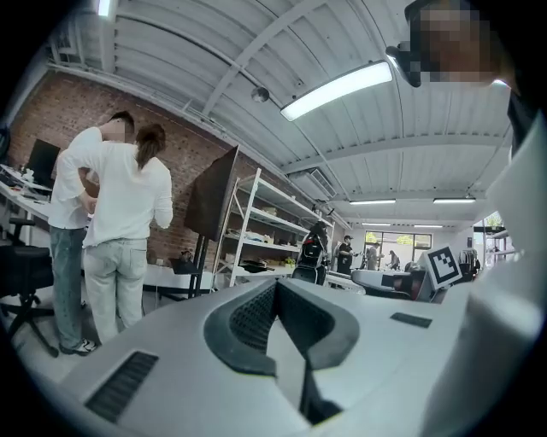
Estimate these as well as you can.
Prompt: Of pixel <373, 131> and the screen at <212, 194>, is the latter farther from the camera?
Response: no

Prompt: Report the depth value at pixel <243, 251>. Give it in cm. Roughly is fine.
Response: approx. 219 centimetres

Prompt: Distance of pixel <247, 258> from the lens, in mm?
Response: approx. 2234 millimetres

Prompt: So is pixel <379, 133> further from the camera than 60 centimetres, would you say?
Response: yes

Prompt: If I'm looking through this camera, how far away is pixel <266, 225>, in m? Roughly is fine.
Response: approx. 2.63 metres

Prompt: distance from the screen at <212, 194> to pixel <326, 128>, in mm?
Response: approx. 1907 millimetres

